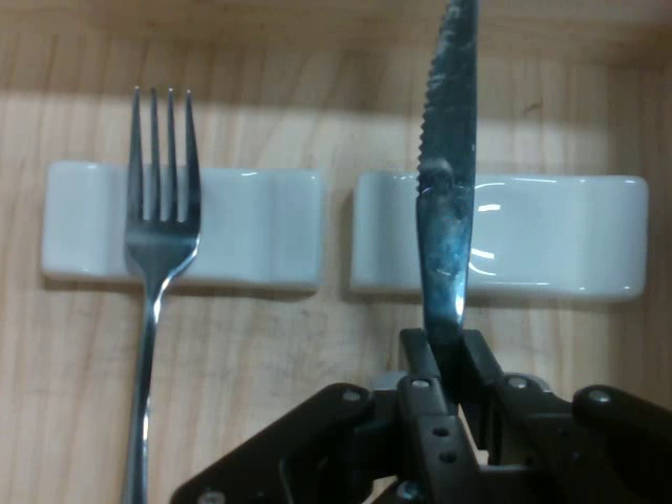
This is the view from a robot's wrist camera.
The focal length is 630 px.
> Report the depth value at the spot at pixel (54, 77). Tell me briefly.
26.0 cm, roughly.
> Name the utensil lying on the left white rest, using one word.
Fork
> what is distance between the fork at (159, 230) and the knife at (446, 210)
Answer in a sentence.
I'd say 11.3 cm.
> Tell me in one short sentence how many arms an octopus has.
An octopus has eight arms.
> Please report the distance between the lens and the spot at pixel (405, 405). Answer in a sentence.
I'd estimate 12.7 cm.
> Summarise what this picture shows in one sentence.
A black gripper holds a metal knife above one of two white ceramic rests on a light wooden surface, while a fork lies on the other rest.
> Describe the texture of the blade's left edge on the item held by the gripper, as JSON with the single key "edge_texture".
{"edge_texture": "serrated"}
